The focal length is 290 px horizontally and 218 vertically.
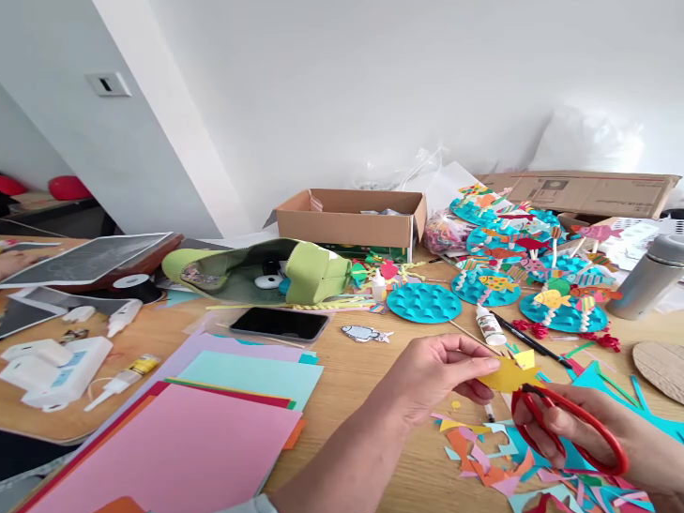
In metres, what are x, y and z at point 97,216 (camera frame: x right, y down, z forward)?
(-1.178, -0.256, 1.693)

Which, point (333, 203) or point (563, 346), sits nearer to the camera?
point (563, 346)

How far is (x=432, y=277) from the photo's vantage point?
657 millimetres

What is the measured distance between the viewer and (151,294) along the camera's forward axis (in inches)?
28.34

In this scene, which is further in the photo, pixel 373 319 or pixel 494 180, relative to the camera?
pixel 494 180

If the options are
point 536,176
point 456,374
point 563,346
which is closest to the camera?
point 456,374

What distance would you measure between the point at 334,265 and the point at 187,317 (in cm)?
32.2

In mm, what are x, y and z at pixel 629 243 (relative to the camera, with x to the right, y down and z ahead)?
(759, -49, 667)

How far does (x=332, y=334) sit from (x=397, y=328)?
11.8 centimetres

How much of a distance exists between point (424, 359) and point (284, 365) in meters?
0.302

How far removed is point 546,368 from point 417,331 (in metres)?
0.214

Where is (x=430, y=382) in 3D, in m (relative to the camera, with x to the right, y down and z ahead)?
(0.069, 0.131, 0.215)

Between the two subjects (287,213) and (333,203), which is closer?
(287,213)

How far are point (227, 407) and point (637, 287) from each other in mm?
680

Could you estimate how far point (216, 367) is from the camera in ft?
1.608

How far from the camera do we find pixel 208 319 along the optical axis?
0.617 m

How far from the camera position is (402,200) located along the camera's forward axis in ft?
2.659

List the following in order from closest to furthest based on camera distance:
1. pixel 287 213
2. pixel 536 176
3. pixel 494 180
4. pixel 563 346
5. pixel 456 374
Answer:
pixel 456 374 → pixel 563 346 → pixel 287 213 → pixel 536 176 → pixel 494 180

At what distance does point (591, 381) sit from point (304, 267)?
1.551 ft

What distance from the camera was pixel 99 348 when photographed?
558 mm

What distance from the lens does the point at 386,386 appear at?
0.230 m

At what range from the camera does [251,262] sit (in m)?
0.723

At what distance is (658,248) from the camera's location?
0.386 m
